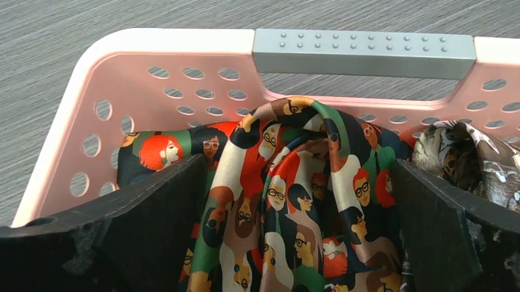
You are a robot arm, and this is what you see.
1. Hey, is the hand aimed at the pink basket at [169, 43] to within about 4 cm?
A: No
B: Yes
A
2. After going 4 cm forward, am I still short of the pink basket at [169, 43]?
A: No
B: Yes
A
